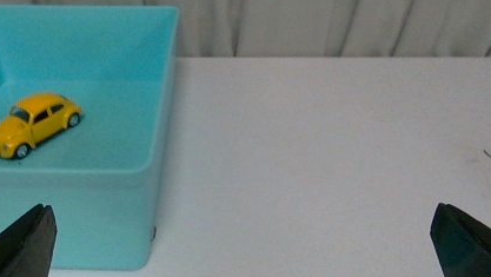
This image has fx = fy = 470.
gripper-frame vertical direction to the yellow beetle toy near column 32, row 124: down
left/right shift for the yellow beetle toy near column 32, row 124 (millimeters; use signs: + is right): -170
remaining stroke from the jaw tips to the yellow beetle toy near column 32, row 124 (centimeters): 32.3
